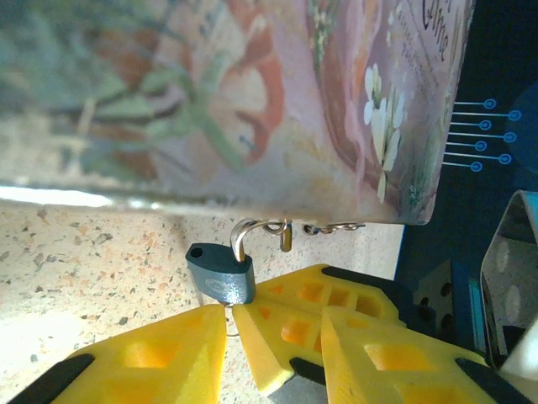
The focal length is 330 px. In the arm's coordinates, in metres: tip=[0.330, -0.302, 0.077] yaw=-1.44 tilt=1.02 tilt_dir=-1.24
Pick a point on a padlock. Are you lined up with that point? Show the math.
Padlock: at (219, 278)
Going straight down, the gripper lands at: (131, 262)
Error right in the picture ≈ 0.013 m
Error up in the picture ≈ -0.003 m
Picture right, in the arm's axes = (cos(yaw), sin(yaw)) = (cos(-1.44), sin(-1.44)) = (0.130, -0.991)
Picture up, in the arm's axes = (-sin(yaw), cos(yaw)) = (0.991, 0.130)
Move = error right × picture right + error up × picture up = 0.013 × (0.130, -0.991) + (-0.003) × (0.991, 0.130) = (-0.001, -0.013) m
Target = tip + move = (0.330, -0.302) + (-0.001, -0.013) = (0.329, -0.315) m
Length of the move = √((-0.001)² + (-0.013)²) = 0.013 m
Lined up (within 0.02 m)? 0.013 < 0.02, so yes
